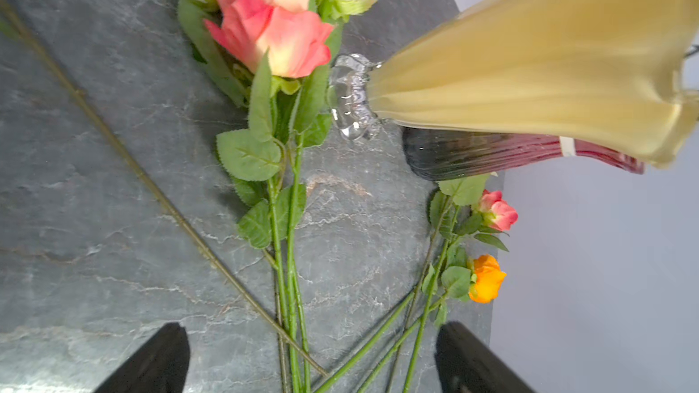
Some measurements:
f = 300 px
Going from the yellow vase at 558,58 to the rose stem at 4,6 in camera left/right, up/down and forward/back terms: 286 millimeters to the left, 17 millimeters up and 20 millimeters back.
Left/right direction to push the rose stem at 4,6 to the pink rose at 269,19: right.
